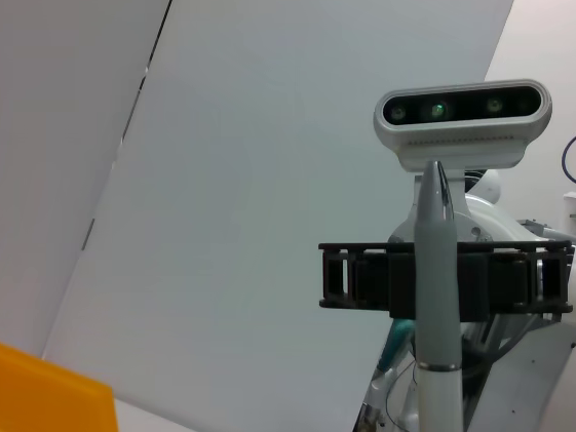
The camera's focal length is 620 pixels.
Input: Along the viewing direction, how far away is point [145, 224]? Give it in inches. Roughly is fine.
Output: 31 in.
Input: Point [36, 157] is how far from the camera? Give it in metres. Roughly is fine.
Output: 0.62 m.
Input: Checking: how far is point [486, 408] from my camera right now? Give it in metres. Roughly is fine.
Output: 1.92 m.
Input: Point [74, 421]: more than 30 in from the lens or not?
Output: No.
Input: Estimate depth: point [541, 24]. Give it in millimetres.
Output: 2365 mm.
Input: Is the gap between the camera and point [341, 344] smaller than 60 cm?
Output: No.
